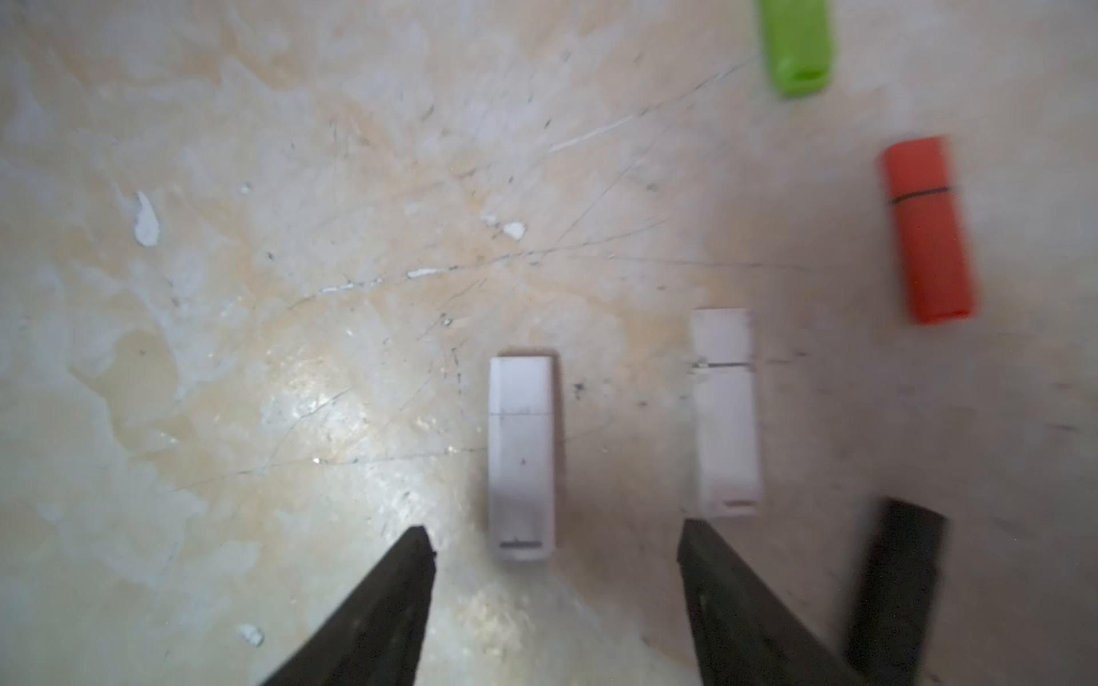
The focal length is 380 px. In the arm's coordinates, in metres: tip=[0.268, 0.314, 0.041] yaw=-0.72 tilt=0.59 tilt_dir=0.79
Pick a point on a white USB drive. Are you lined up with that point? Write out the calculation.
White USB drive: pixel (522, 458)
Spot straight below the gripper: (551, 520)
Gap right in the picture ~ -0.009 m
Gap up in the picture ~ 0.018 m
Picture right, in the arm's axes = (cos(yaw), sin(yaw)) = (cos(-0.72), sin(-0.72)) = (0.752, -0.659)
Picture up, in the arm's axes = (-sin(yaw), cos(yaw)) = (0.659, 0.752)
Move = gap right * picture right + gap up * picture up = -0.009 * (0.752, -0.659) + 0.018 * (0.659, 0.752) = (0.005, 0.019) m
New position = tip + move = (0.268, 0.314) + (0.005, 0.019) = (0.273, 0.333) m
Length of the move = sqrt(0.005**2 + 0.019**2) = 0.01965 m
Lined up (within 0.02 m)? 0.01965 < 0.02, so yes
